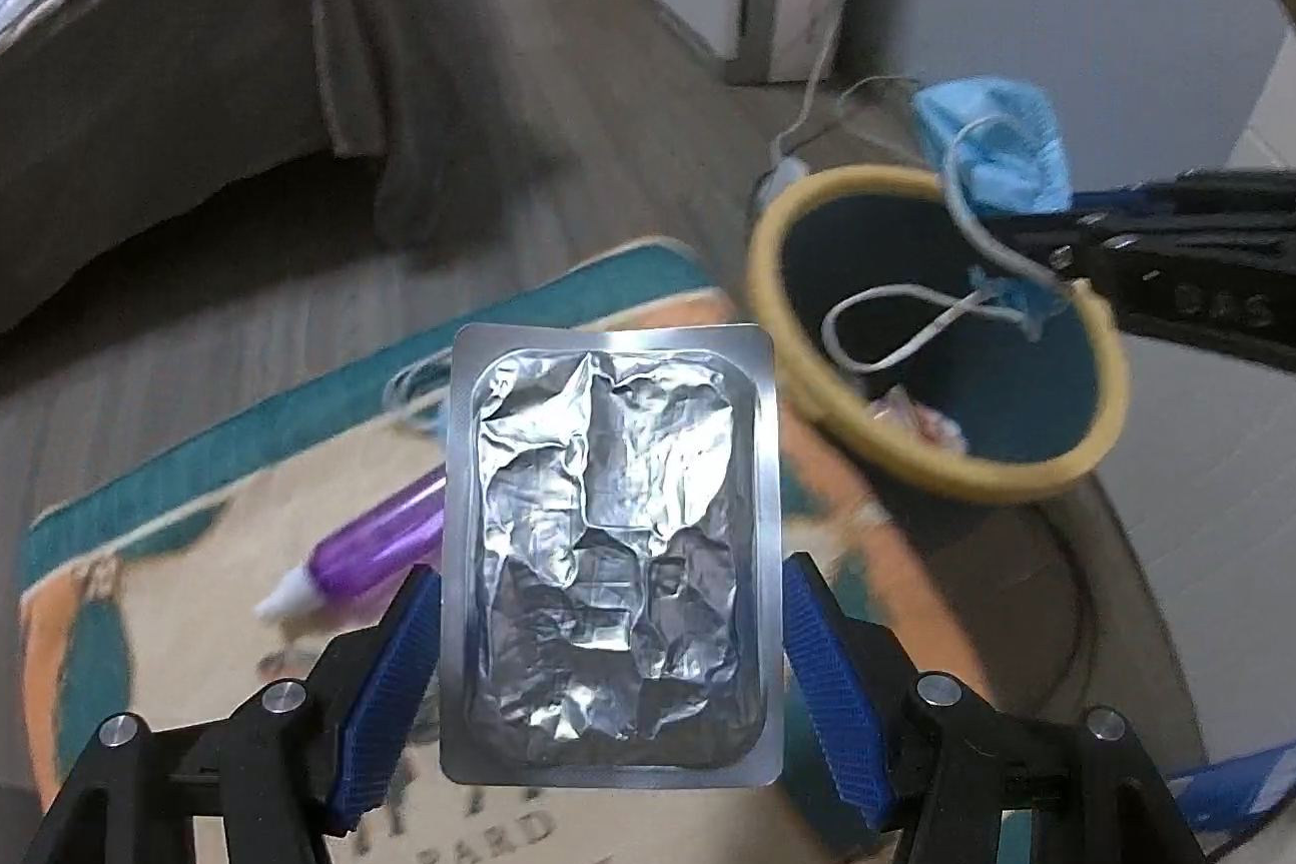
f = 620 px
In this image, is the foil blister pack narrower than 20 cm? Reply YES or NO.
YES
Guess how far the foil blister pack is from the lens.
11.3 cm
